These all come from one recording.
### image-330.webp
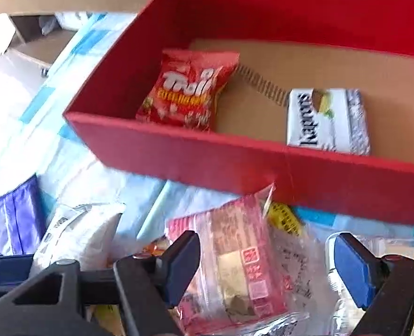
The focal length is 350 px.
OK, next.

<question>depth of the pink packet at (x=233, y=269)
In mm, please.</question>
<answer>178</answer>
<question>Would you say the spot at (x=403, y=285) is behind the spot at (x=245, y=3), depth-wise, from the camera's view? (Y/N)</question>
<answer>N</answer>
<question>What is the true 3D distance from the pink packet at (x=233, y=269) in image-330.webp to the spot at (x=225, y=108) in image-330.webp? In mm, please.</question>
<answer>157</answer>
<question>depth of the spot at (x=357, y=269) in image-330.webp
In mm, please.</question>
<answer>97</answer>
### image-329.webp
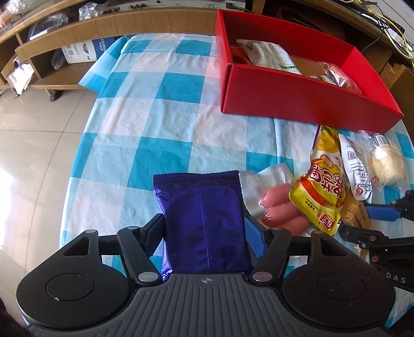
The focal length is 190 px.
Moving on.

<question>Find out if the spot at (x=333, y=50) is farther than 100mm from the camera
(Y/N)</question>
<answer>Y</answer>
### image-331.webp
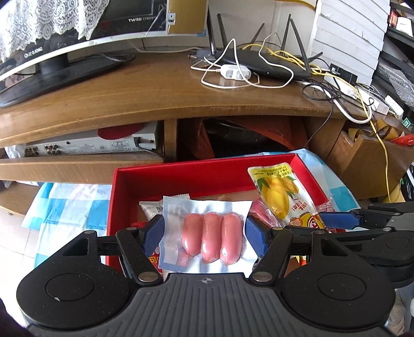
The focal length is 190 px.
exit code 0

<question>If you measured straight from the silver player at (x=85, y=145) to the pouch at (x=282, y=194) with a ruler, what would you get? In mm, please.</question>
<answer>333</answer>
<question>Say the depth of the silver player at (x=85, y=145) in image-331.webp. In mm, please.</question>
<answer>305</answer>
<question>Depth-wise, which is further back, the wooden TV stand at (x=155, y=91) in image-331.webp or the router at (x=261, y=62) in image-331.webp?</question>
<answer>router</answer>
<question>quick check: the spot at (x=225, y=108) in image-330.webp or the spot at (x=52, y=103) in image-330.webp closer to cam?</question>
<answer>spot at (x=225, y=108) in image-330.webp</answer>
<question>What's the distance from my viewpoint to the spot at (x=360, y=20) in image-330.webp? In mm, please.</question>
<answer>272</answer>
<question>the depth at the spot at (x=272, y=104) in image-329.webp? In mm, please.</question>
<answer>194</answer>
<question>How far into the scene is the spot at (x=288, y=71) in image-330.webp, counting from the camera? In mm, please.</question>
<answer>302</answer>
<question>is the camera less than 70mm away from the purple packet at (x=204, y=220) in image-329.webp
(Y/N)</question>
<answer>N</answer>
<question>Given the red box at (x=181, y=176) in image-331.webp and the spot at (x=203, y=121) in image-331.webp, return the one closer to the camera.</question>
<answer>red box at (x=181, y=176) in image-331.webp</answer>
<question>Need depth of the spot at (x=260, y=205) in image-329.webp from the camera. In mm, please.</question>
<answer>167</answer>
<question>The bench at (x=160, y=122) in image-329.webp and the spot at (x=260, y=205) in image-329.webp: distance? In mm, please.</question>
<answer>135</answer>
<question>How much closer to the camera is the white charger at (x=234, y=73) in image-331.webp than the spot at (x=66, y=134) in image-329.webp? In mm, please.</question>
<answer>164</answer>
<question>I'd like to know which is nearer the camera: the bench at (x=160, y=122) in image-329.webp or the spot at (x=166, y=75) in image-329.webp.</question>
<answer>bench at (x=160, y=122) in image-329.webp</answer>
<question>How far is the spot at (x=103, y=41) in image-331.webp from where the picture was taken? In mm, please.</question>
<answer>317</answer>
